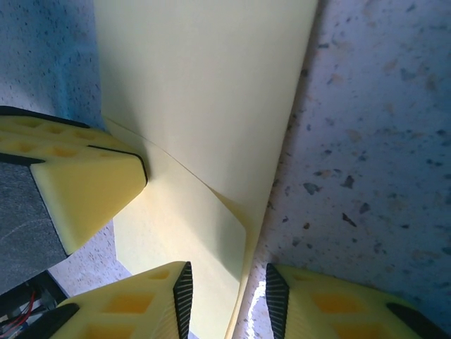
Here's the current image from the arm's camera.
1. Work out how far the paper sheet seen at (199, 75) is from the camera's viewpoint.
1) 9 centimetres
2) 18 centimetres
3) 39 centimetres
1
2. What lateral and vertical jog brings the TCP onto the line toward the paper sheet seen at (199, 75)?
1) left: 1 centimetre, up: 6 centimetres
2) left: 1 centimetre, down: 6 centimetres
1
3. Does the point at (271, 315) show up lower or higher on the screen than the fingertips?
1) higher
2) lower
2
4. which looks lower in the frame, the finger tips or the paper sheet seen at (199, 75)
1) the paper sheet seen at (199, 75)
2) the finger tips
2
